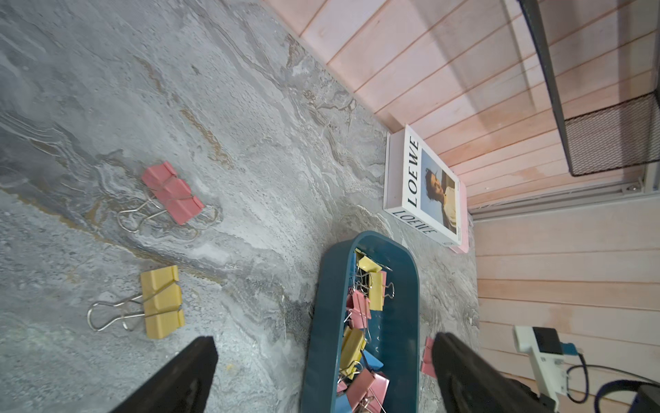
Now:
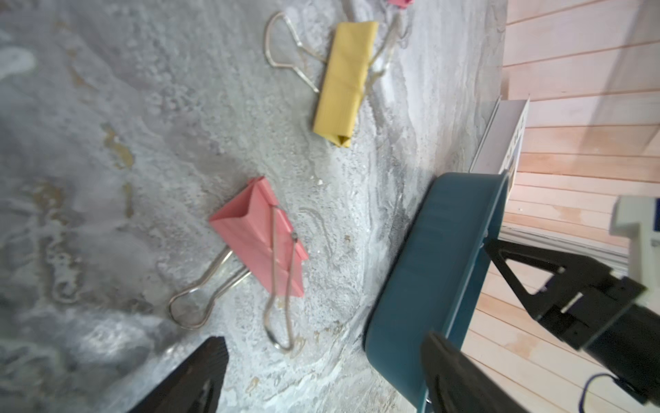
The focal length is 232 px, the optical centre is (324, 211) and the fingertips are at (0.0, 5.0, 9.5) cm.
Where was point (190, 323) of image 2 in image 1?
out of view
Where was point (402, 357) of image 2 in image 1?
out of view
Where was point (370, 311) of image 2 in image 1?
[298, 398]
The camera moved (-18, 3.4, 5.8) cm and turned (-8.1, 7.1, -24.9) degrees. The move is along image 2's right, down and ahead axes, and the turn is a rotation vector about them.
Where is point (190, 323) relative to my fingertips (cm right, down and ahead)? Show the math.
In image 1: out of view, so can't triangulate
Depth: about 9.5 cm
Right of the camera: about -5.5 cm
Down from the camera: about 4.3 cm
Offset = (right, down, depth) - fingertips = (-5.5, 4.3, 9.5) - (0.0, 5.0, 9.5) = (-5.5, -0.7, 0.0) cm
Between the fingers? no
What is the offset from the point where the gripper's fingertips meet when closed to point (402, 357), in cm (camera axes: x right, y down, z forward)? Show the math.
In image 1: out of view, so can't triangulate
Depth: about 18.8 cm
Right of the camera: about 6.4 cm
Down from the camera: about 11.1 cm
Offset = (right, down, depth) - fingertips = (6.4, 11.1, 18.8) - (0.0, 5.0, 9.5) = (6.4, 6.1, 9.3) cm
Between the fingers? no
